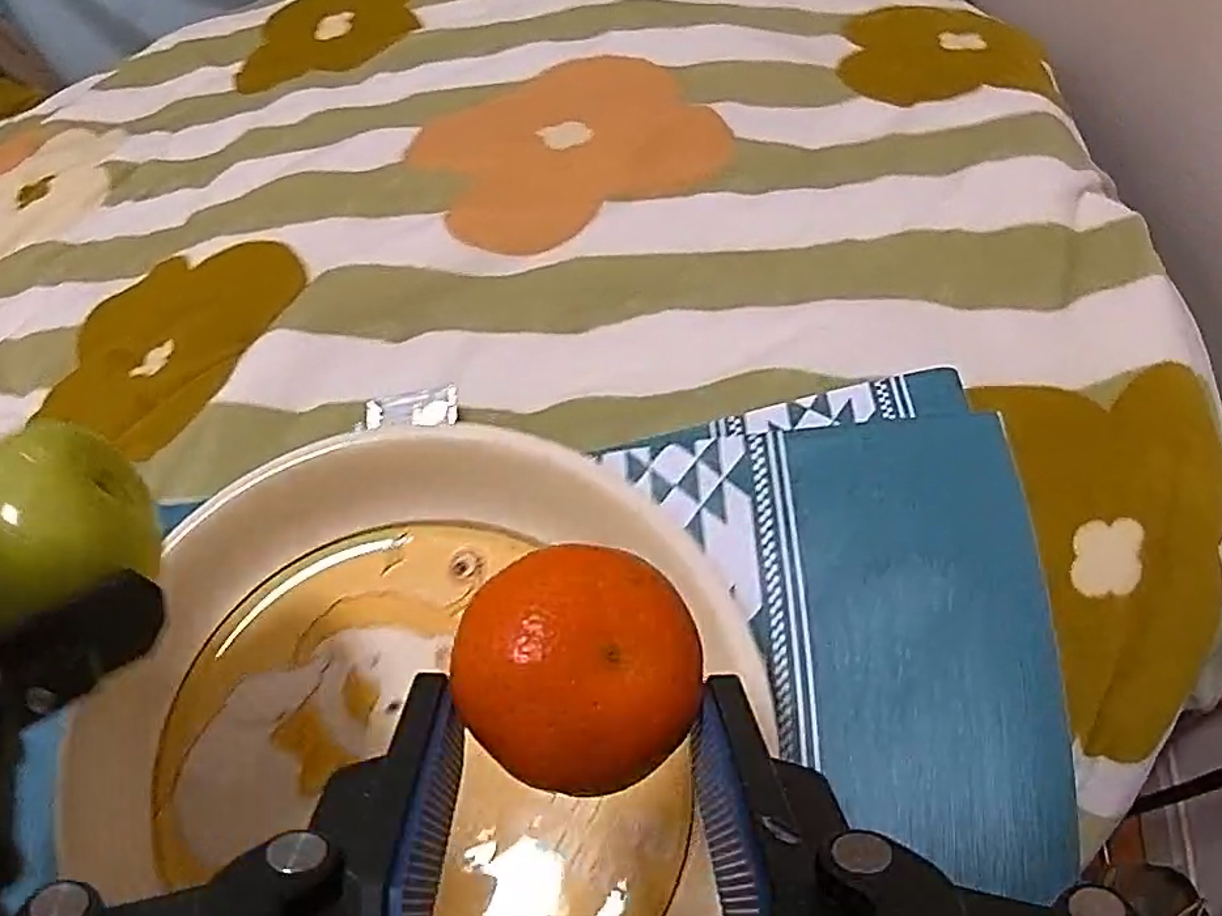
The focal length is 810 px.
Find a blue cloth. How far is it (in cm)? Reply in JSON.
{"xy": [909, 652], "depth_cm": 20.4}
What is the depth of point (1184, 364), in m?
0.40
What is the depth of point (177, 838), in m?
0.21
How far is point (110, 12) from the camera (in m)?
1.14
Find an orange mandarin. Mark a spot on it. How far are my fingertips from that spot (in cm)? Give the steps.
Where the fingertips would meet: at (576, 723), depth ≈ 12.9 cm
Orange mandarin: at (581, 665), depth ≈ 10.2 cm
Ahead = object depth - fingertip depth = 10.2 - 12.9 = -2.7 cm
Right of the fingertips ≈ 0.0 cm
Down from the fingertips ≈ -1.5 cm
Distance = √(ahead² + right² + down²) = √((-2.7)² + 0.0² + (-1.5)²) = 3.1 cm
